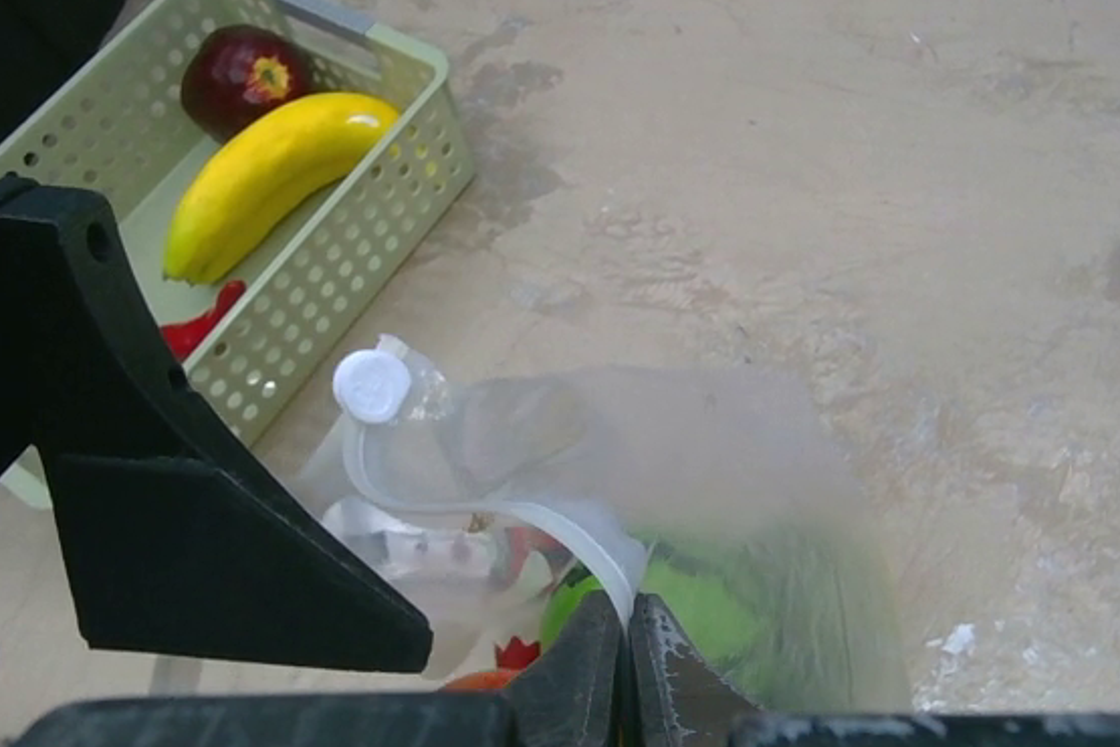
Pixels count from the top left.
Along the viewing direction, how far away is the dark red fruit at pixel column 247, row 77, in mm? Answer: 494
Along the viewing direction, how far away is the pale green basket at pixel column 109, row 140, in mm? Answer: 523
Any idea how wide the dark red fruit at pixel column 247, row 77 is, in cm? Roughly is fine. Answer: 7
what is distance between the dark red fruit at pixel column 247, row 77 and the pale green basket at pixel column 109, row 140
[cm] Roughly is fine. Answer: 10
